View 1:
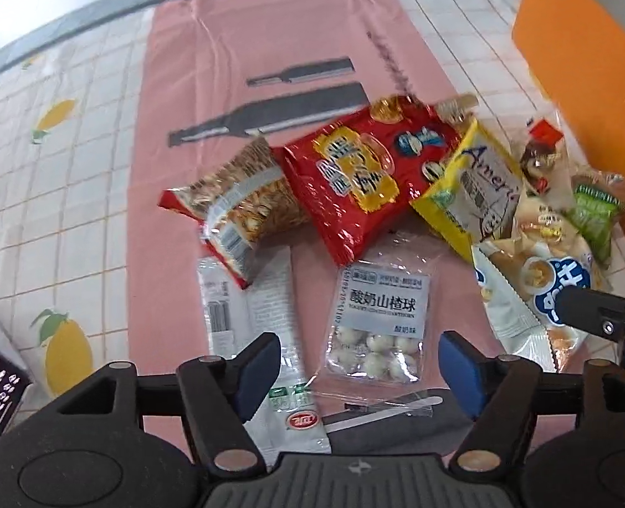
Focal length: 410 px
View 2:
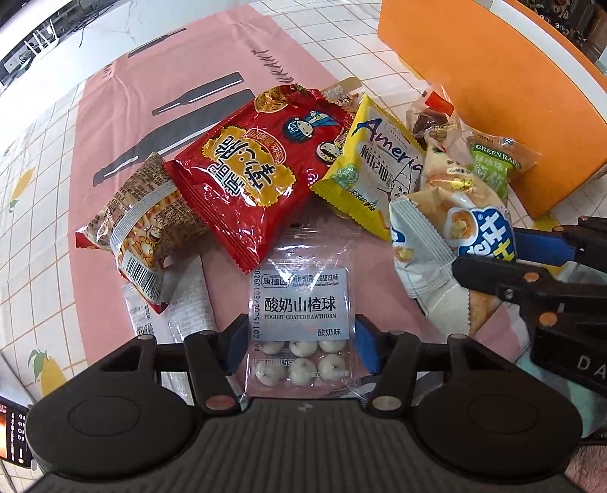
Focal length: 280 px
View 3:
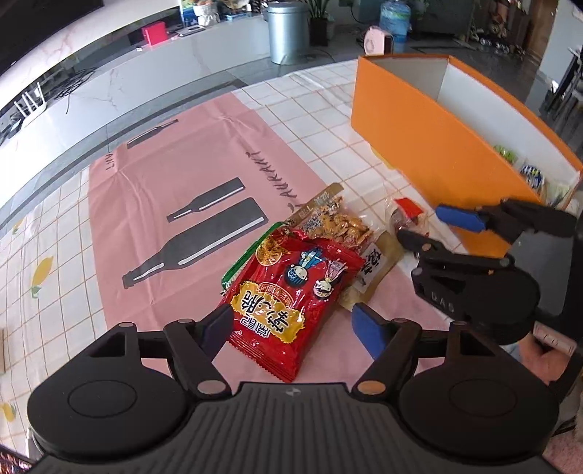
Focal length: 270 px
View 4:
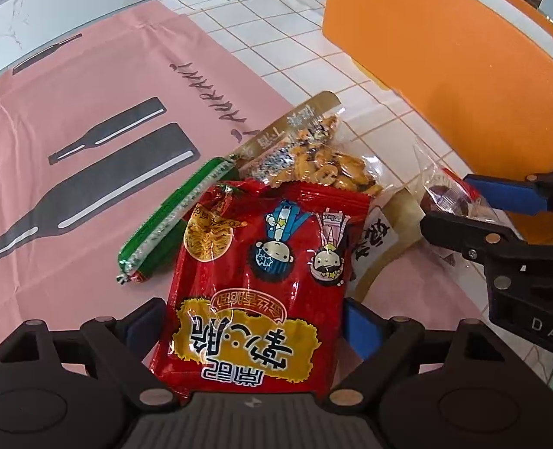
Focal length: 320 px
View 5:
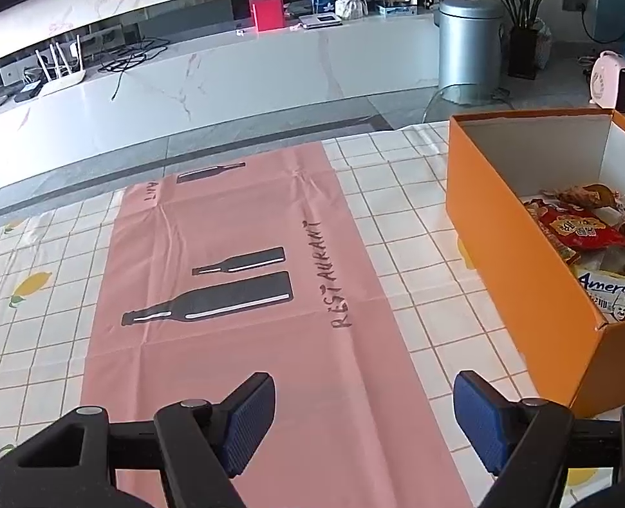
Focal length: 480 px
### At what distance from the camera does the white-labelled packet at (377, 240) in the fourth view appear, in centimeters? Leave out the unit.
16.7

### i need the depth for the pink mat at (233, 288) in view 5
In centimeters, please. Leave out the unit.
47.8

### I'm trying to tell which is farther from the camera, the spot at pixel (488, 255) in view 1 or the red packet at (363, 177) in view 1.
red packet at (363, 177) in view 1

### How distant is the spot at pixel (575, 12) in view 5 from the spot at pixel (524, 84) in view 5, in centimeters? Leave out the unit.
70.2

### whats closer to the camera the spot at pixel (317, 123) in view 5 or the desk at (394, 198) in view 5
desk at (394, 198) in view 5

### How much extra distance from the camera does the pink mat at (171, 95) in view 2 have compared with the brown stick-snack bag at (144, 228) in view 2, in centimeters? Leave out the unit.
10.9

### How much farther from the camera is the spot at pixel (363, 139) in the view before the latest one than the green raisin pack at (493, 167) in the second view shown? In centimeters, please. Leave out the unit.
6.9

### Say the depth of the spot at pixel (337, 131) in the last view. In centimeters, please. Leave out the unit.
164.8

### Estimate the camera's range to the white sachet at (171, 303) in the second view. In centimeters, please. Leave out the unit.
16.4

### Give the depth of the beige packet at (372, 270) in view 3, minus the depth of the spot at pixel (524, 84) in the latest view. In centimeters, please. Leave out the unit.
-163.2

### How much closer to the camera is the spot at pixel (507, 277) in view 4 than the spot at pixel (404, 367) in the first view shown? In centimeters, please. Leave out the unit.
13.3

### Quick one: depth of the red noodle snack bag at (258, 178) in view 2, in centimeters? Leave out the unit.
15.7

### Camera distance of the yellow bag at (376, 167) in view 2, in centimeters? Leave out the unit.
15.7

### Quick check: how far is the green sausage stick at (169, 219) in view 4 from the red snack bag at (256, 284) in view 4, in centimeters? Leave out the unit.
6.0

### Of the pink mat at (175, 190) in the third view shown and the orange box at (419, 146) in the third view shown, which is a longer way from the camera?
pink mat

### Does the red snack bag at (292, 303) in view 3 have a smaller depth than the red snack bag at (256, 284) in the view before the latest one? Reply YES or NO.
NO

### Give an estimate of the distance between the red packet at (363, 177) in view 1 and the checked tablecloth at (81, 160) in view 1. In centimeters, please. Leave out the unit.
26.9

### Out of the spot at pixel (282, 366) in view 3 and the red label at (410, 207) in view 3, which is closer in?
spot at pixel (282, 366) in view 3

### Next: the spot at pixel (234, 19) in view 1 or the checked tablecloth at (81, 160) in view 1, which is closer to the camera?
checked tablecloth at (81, 160) in view 1

